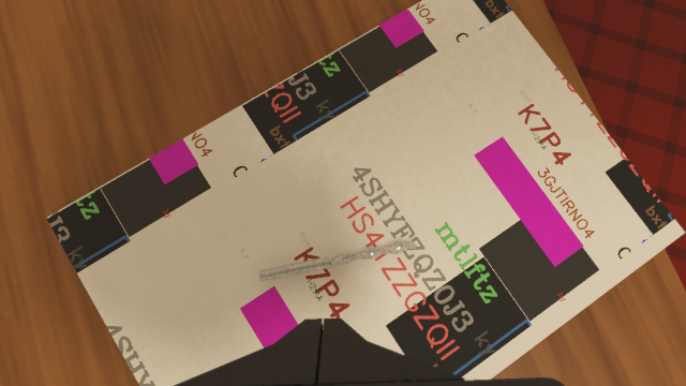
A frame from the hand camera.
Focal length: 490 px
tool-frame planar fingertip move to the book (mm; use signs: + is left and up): [-15, 39]
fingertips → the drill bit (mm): 40
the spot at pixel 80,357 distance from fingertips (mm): 107
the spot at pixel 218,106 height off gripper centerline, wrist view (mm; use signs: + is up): 67
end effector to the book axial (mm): 57
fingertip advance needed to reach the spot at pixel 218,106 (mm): 78
